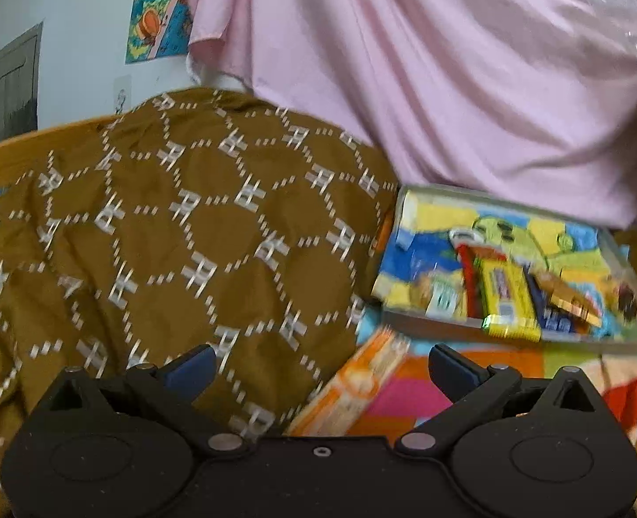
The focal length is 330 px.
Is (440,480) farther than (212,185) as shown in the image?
No

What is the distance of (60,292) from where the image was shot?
184 mm

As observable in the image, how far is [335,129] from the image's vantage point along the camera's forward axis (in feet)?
1.283

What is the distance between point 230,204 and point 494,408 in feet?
0.959

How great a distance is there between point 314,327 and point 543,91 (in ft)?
1.626

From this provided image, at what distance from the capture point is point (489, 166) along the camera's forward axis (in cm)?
43.4

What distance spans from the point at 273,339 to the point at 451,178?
0.358m

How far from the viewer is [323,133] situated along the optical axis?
1.238 ft

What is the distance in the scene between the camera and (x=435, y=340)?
303 millimetres

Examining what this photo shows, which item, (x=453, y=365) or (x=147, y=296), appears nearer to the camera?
(x=453, y=365)

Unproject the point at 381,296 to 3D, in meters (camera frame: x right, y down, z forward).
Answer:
(0.054, 0.032, 0.281)

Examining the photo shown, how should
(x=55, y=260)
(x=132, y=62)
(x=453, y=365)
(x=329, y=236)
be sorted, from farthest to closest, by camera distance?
(x=132, y=62), (x=329, y=236), (x=55, y=260), (x=453, y=365)

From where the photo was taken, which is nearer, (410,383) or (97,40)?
(410,383)

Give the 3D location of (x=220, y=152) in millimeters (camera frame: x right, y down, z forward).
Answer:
(-106, -115, 331)

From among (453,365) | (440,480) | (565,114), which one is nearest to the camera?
(440,480)

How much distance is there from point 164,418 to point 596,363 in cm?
37.3

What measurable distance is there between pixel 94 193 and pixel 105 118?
0.239 metres

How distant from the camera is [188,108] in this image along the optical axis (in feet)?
1.164

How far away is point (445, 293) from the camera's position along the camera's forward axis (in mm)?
293

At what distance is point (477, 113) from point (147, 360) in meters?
0.520

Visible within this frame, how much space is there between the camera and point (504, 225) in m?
0.421

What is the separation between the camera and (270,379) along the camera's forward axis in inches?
8.81

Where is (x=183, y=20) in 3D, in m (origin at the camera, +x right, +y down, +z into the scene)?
(-0.278, -0.492, 0.502)
